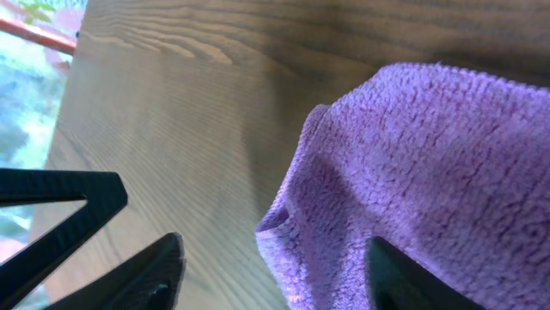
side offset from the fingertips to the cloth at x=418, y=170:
5.2 cm to the right
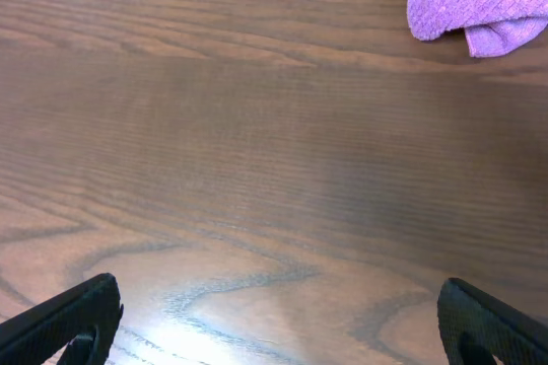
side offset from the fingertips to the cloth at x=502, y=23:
18.1 cm to the right
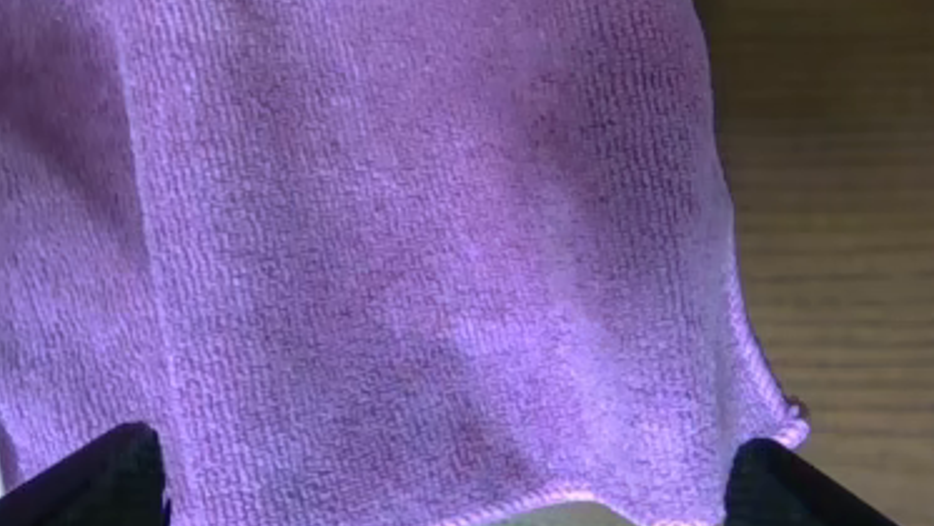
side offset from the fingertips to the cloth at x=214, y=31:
5.1 cm to the left
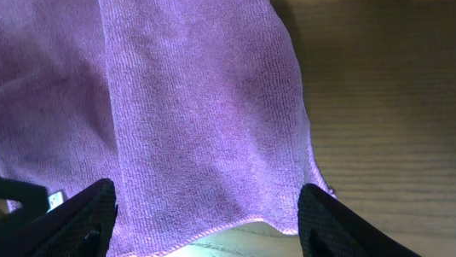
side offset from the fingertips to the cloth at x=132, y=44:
5.0 cm to the left
